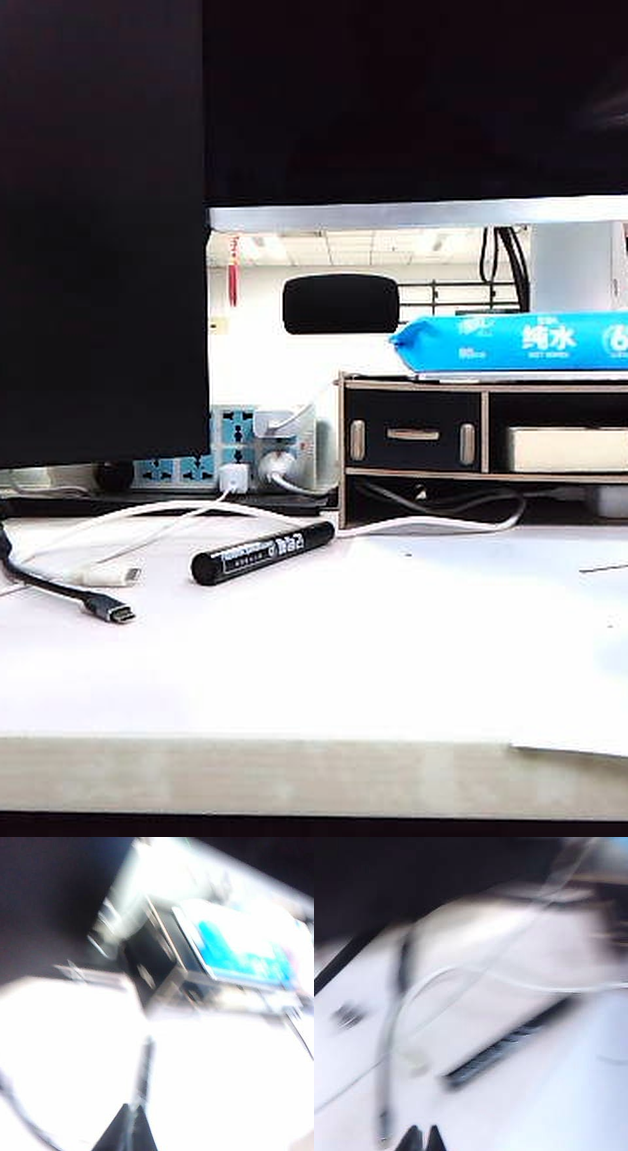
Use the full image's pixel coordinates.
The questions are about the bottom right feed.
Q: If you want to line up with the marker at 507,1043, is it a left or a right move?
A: Right, judging by the image.
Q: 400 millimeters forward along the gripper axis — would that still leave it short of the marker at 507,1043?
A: nope
